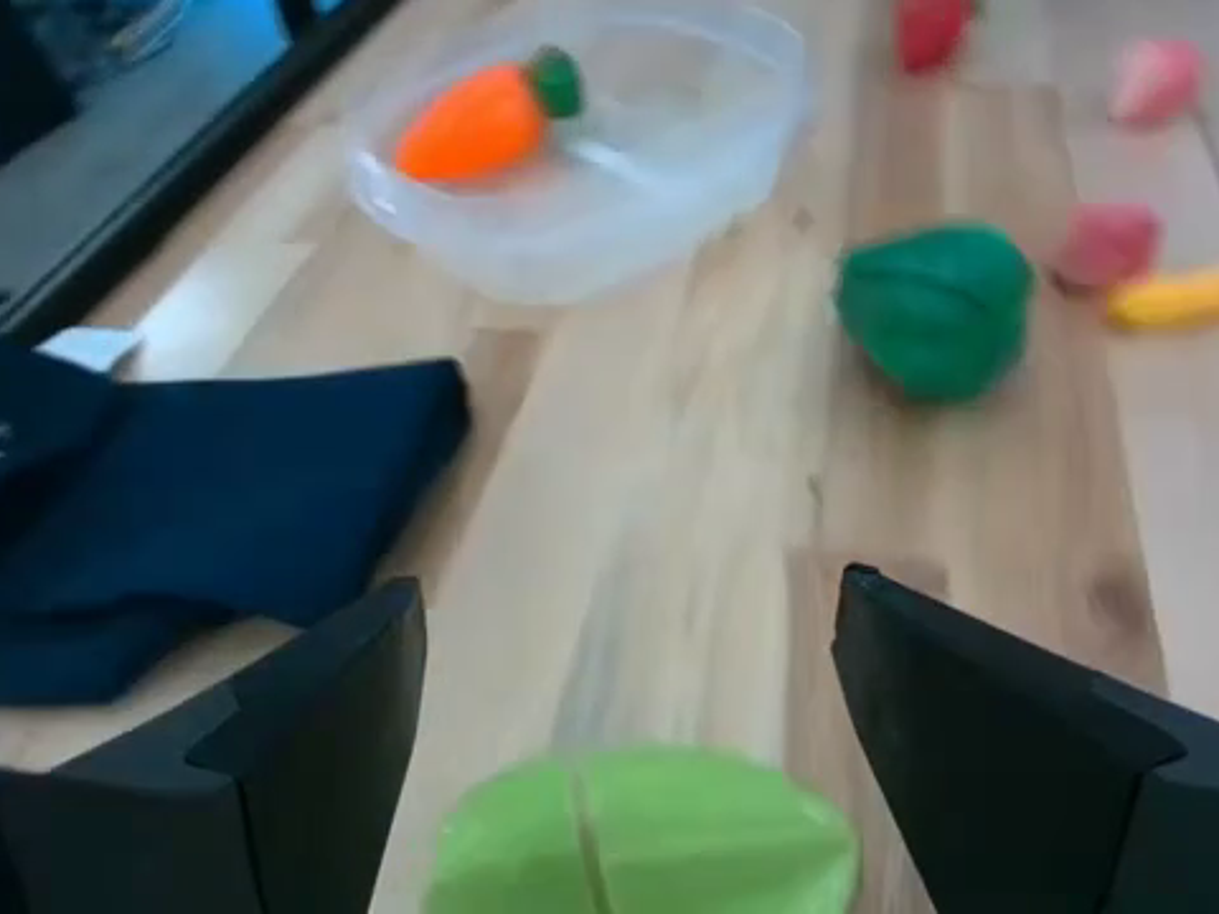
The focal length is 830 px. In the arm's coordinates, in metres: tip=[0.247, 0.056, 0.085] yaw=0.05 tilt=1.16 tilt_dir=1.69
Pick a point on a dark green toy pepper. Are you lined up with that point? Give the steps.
Dark green toy pepper: pixel (935, 283)
Spot straight below the gripper: (654, 802)
Offset right in the picture ≈ 0.088 m
Offset up in the picture ≈ 0.127 m
Picture right, in the arm's axes = (cos(yaw), sin(yaw)) = (cos(0.05), sin(0.05)) = (0.999, 0.050)
Picture up, in the arm's axes = (-sin(yaw), cos(yaw)) = (-0.050, 0.999)
Move = offset right · picture right + offset up · picture up = 0.088 · (0.999, 0.050) + 0.127 · (-0.050, 0.999) = (0.082, 0.131) m
Target = tip + move = (0.247, 0.056) + (0.082, 0.131) = (0.329, 0.187) m
Length of the move = √(0.082² + 0.131²) = 0.155 m
Lined up (within 0.02 m)? 0.155 ≥ 0.02, so no
